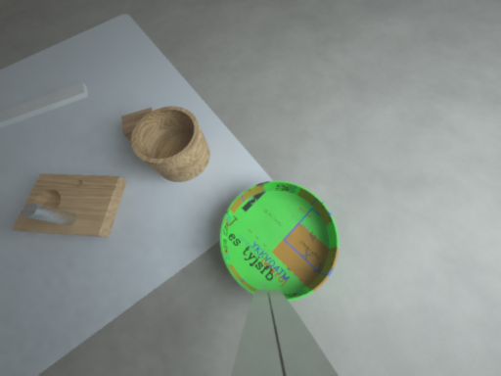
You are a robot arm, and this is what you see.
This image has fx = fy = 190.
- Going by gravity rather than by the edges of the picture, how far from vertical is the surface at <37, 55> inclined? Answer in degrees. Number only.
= 89
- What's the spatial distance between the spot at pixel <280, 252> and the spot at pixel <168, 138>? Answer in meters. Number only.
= 0.173
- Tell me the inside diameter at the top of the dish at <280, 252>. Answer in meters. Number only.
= 0.092
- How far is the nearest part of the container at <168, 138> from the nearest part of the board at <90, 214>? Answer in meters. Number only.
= 0.034
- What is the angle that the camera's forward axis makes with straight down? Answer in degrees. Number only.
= 22
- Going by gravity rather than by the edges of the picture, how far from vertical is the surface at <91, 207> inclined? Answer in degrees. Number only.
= 90
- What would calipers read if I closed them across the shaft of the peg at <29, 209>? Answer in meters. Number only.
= 0.012
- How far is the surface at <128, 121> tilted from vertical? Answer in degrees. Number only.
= 90
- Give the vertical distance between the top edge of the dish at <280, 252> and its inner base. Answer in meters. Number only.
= 0.019
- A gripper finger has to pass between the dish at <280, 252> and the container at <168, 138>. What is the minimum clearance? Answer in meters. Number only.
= 0.056
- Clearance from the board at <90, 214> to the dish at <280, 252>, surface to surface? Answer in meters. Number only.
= 0.117
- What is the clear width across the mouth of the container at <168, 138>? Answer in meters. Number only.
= 0.055
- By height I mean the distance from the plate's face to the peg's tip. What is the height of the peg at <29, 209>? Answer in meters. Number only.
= 0.035
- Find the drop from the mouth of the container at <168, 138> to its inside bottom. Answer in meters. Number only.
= 0.036
